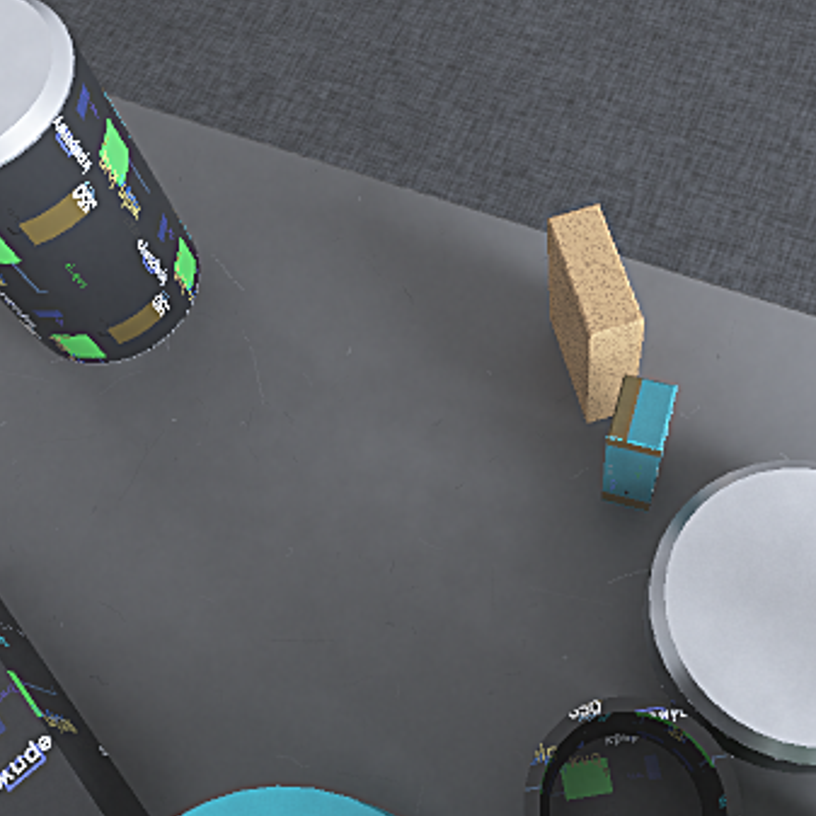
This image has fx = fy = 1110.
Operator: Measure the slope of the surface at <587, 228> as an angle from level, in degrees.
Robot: ~0°.
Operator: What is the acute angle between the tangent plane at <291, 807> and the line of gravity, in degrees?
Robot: ~90°.
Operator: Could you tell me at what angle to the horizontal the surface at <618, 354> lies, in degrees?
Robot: ~90°.
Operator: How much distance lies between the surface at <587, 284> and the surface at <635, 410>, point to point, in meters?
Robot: ~0.039 m.
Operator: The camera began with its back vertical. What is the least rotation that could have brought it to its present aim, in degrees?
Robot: ~66°.
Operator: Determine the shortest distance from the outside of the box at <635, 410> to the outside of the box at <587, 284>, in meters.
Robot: ~0.010 m.
